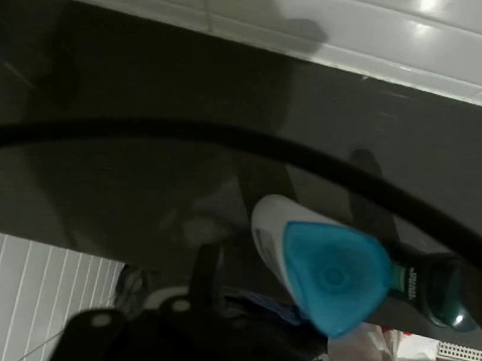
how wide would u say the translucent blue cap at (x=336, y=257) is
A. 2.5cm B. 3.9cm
B
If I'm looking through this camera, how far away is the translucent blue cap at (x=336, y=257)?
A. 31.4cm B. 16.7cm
B
